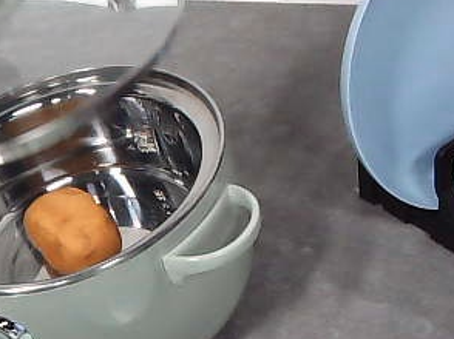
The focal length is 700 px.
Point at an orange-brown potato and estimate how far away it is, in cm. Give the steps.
Position in the image: (76, 234)
Opposite edges: (36, 245), (105, 211)
Size in the image = sqrt((105 - 36)^2 + (245 - 211)^2) = 77 px
Physical size ≈ 5.8 cm
Depth = focal length * physical size / size in the image = 700 * 5.8 / 77 = 52.7 cm
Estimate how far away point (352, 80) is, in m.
0.469
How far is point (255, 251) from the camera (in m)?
0.560
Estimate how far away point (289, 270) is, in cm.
53.8
